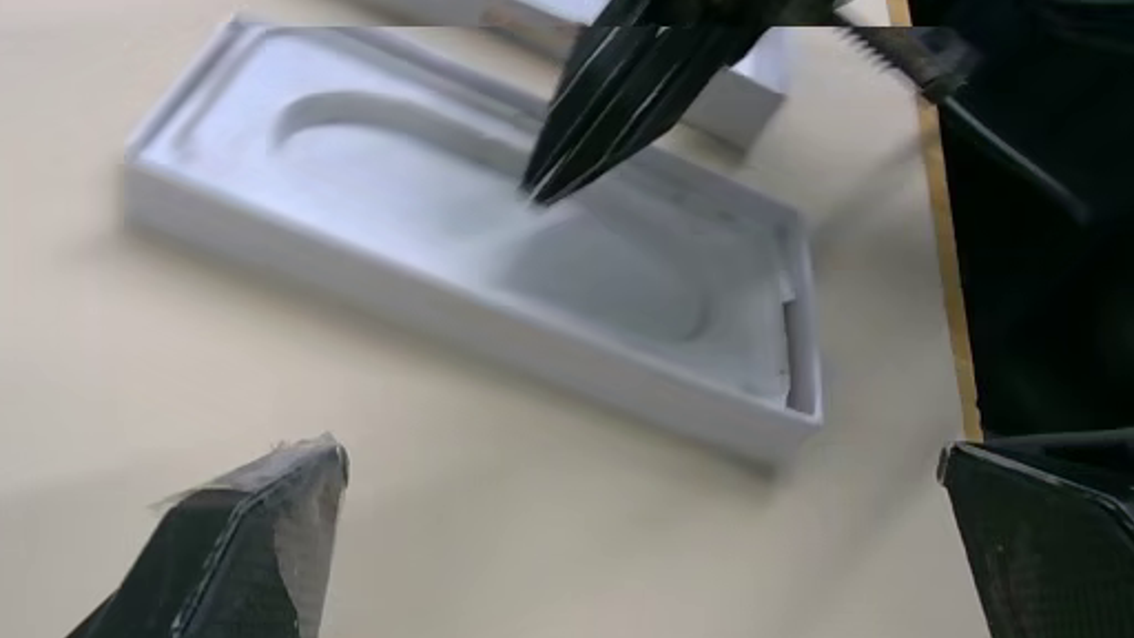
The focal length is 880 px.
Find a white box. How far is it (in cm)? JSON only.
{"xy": [344, 162], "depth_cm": 22.4}
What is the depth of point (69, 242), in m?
0.187
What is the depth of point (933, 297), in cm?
29.3
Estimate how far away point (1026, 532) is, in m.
0.085
